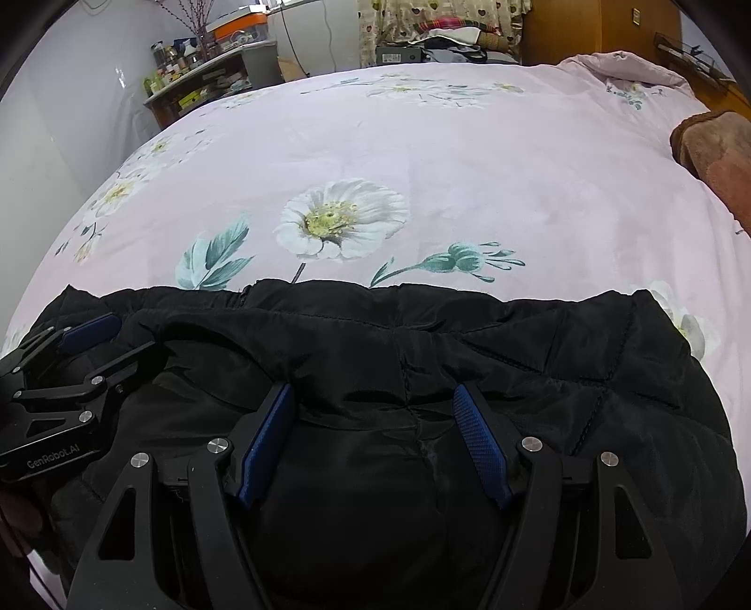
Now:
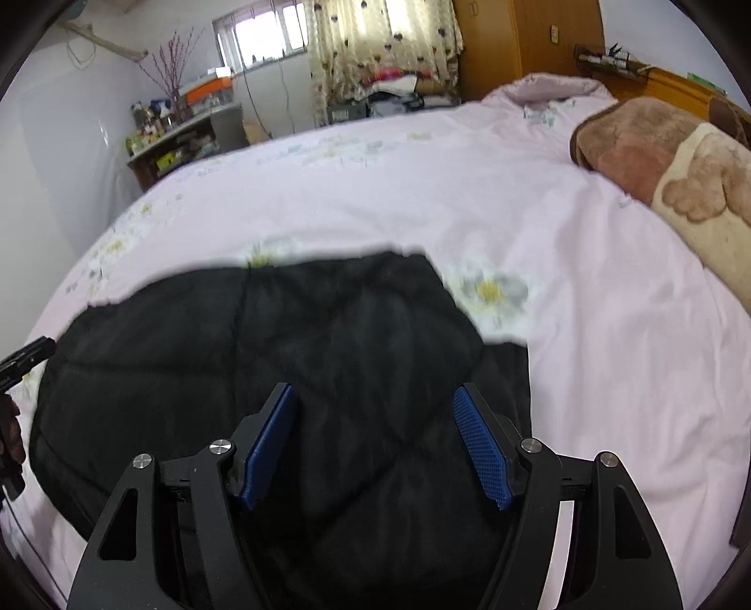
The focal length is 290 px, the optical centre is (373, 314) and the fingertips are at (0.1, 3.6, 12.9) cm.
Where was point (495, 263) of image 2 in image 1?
[673, 294]
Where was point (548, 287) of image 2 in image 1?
[719, 341]
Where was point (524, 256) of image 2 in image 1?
[690, 289]
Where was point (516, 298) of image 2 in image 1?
[696, 352]
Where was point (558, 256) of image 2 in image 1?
[718, 296]
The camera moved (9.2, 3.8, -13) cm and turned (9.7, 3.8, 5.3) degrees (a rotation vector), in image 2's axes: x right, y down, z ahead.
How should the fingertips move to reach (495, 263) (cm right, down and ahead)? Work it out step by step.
Same point in image 1: (673, 294)
Lens distortion: too large to triangulate
Depth by eye ≈ 27.6 cm
Right of the camera ≈ 12.6 cm
Down from the camera ≈ -5.3 cm
From the fingertips = (right, down, depth) − fingertips = (12.6, -5.3, 27.6) − (0.1, 3.6, 12.9) = (12.5, -8.9, 14.7) cm
Between the fingers? no
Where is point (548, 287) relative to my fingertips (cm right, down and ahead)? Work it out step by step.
Same point in image 1: (719, 341)
Lens distortion: too large to triangulate
Depth by eye ≈ 23.6 cm
Right of the camera ≈ 16.5 cm
Down from the camera ≈ -2.6 cm
From the fingertips = (right, down, depth) − fingertips = (16.5, -2.6, 23.6) − (0.1, 3.6, 12.9) = (16.4, -6.2, 10.7) cm
Between the fingers? no
